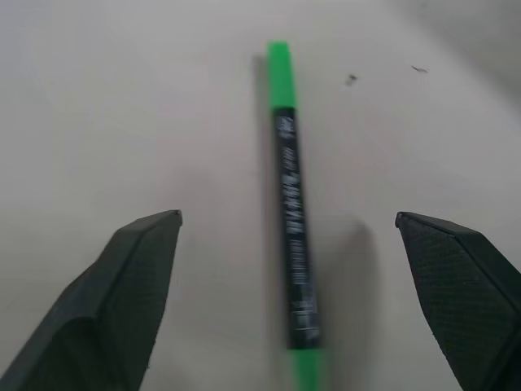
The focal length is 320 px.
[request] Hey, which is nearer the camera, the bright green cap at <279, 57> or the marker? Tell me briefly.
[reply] The marker, I think.
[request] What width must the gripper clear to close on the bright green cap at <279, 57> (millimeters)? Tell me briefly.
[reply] Close to 10 millimetres.
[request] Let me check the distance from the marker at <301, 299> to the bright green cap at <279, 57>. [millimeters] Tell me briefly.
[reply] It comes to 97 millimetres.
